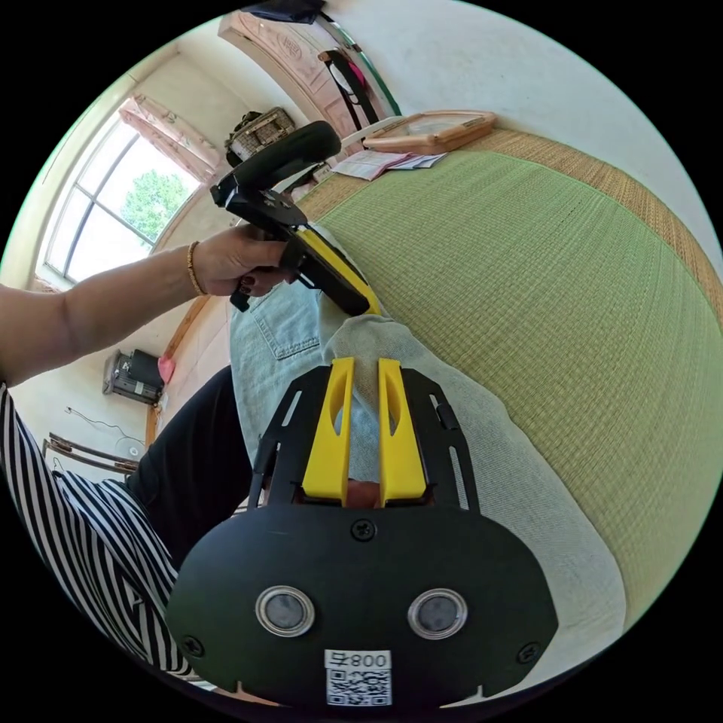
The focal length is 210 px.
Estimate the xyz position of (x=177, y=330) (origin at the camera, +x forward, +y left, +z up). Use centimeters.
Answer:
(239.5, 277.1, 55.1)

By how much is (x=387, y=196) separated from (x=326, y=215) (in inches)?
6.40

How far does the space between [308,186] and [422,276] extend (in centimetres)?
203.5

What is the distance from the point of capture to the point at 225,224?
6.436ft

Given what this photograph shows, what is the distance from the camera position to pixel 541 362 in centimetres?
16.1

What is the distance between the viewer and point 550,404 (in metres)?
0.15

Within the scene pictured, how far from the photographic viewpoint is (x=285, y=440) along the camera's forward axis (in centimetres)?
7.3

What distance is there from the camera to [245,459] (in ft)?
0.98

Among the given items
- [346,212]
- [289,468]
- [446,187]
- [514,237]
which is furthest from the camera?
[346,212]

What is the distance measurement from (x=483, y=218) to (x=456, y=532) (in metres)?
0.37

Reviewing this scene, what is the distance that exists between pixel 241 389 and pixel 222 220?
115.26 inches

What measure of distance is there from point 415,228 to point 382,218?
9.0 centimetres

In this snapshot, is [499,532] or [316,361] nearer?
[499,532]

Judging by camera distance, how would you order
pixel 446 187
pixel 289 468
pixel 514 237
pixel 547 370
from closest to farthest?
pixel 289 468 → pixel 547 370 → pixel 514 237 → pixel 446 187

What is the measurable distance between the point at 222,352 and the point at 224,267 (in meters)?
1.86

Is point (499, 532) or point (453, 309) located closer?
point (499, 532)

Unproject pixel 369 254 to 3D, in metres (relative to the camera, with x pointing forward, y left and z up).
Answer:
(0.317, -0.012, 0.186)

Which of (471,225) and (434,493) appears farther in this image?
(471,225)

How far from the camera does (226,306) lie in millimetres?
1975

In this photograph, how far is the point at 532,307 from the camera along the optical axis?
0.18m

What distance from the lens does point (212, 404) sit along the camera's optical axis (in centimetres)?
29.7

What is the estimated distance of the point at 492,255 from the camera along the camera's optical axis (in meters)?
0.22

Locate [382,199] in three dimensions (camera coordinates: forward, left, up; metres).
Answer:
(0.369, -0.045, 0.362)
